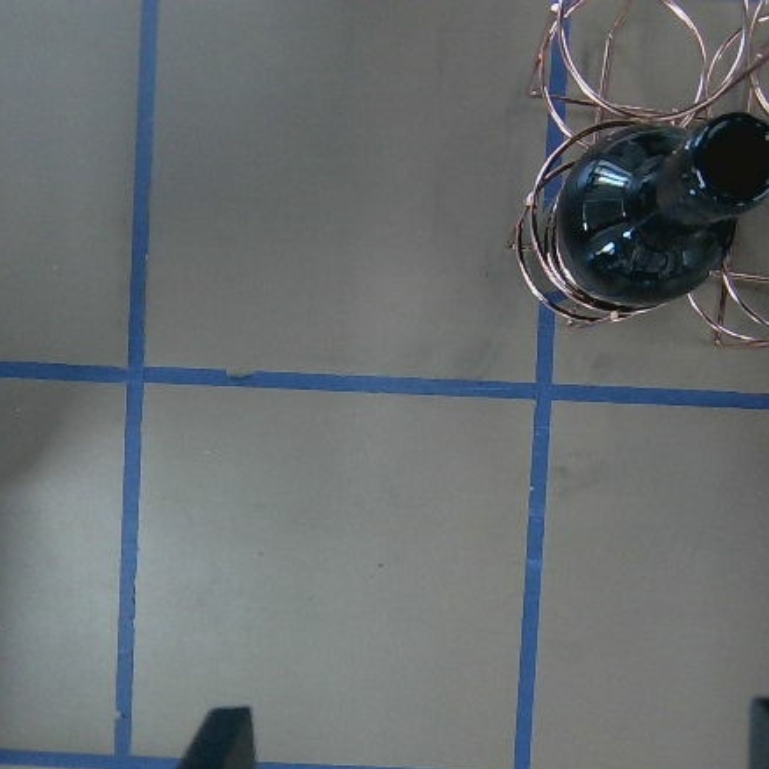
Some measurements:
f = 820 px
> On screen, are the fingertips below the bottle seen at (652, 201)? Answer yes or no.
Yes.
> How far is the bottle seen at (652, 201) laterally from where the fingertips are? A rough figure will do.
Roughly 6 cm to the right for the bottle seen at (652, 201).
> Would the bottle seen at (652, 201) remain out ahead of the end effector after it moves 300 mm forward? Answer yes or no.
No
